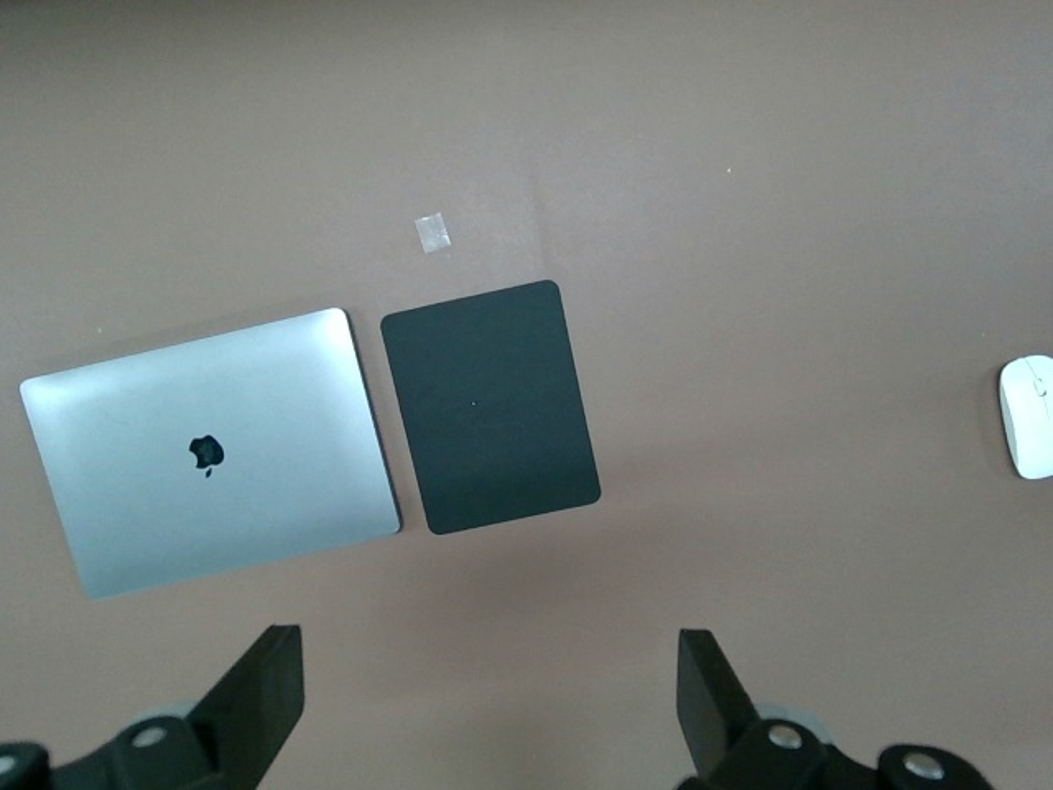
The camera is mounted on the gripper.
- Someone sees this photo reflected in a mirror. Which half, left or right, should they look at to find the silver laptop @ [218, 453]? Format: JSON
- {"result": "right"}
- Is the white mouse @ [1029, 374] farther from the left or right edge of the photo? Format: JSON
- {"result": "left"}
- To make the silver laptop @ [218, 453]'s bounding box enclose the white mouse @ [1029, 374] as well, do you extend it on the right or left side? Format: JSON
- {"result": "right"}
